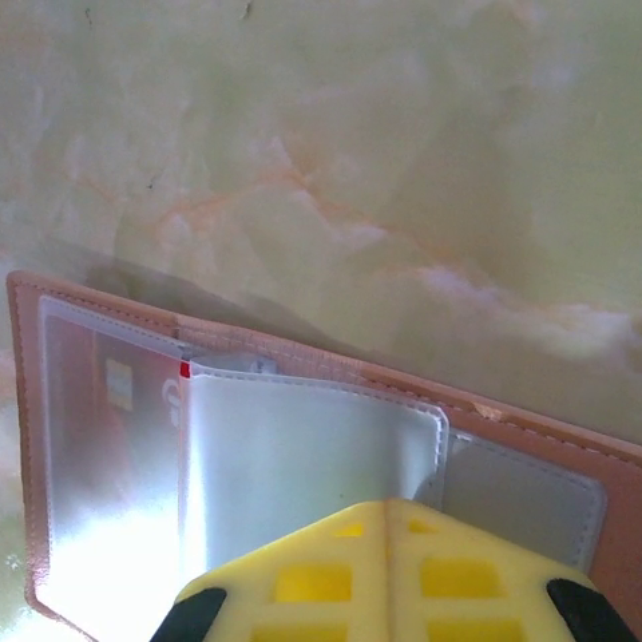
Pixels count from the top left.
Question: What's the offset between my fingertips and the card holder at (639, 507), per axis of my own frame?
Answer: Right: 37 millimetres, up: 15 millimetres, back: 11 millimetres

